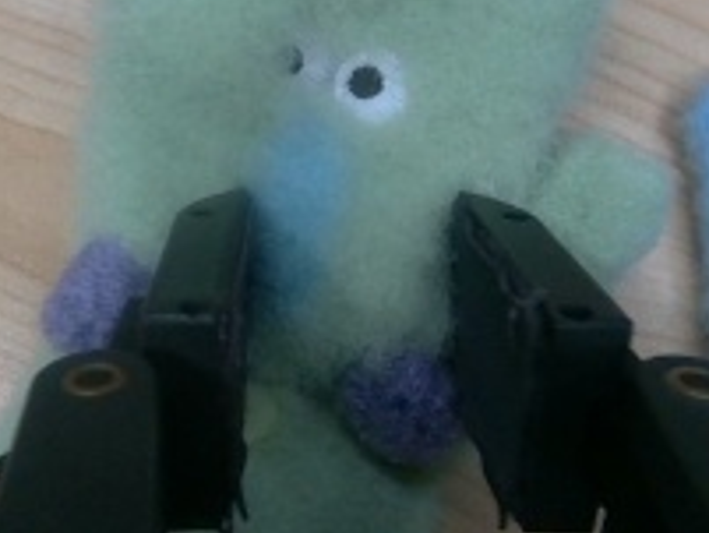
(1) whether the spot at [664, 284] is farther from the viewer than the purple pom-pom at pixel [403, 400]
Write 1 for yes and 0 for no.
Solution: 1
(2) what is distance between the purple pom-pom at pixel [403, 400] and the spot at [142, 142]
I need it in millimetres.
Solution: 43 millimetres
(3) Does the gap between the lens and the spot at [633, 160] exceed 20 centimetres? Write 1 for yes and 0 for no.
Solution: 0
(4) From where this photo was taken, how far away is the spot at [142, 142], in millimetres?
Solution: 89 millimetres
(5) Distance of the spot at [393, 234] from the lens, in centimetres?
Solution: 8.9 centimetres
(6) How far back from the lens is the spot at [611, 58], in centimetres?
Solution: 12.6 centimetres
